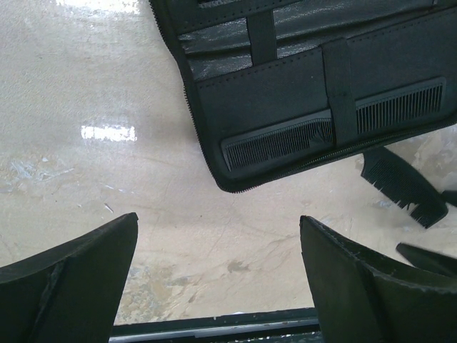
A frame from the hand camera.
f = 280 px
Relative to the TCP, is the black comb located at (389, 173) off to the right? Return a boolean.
true
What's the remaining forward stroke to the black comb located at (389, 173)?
0.09 m
